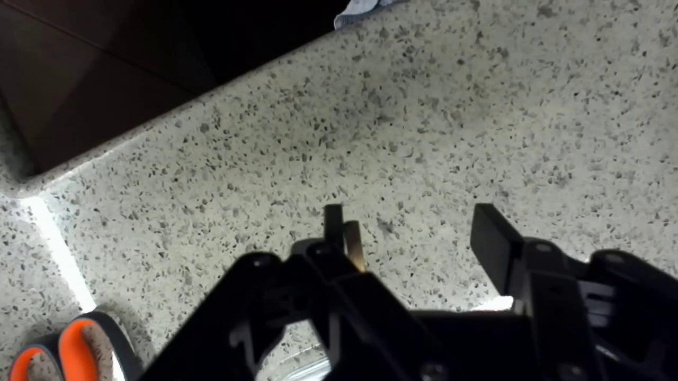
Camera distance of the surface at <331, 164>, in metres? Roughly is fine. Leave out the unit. 0.24
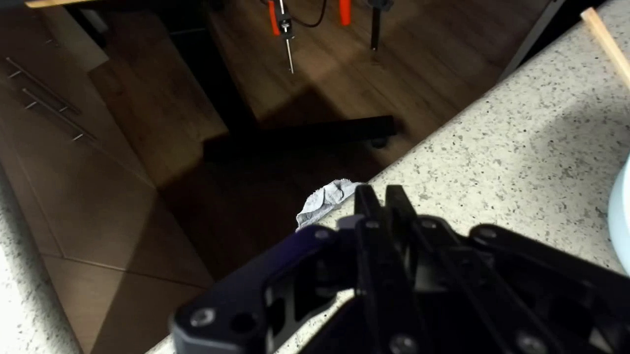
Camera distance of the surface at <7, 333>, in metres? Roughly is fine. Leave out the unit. 0.33
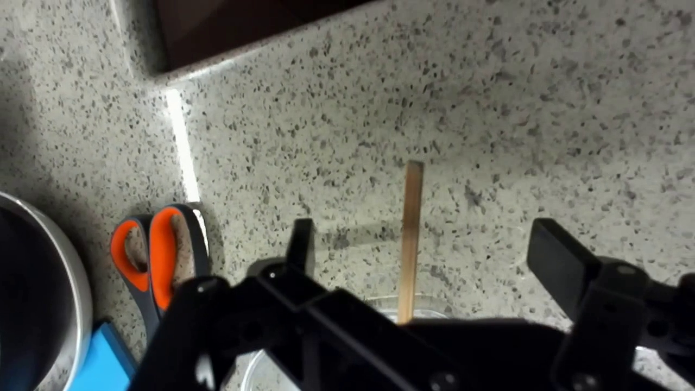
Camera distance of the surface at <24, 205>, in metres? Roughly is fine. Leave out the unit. 0.28
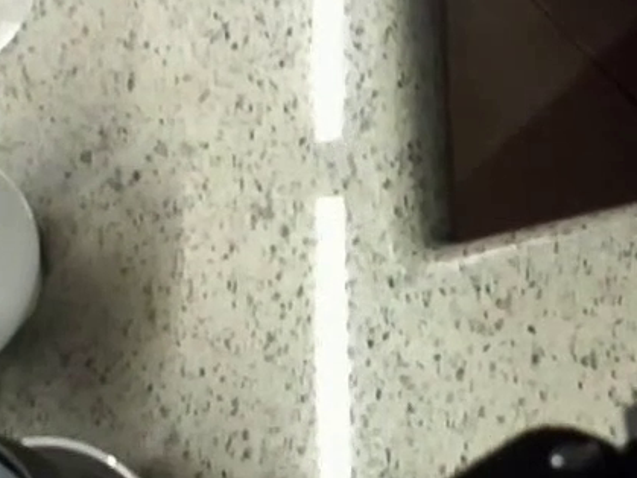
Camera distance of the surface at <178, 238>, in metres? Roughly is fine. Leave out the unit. 0.47
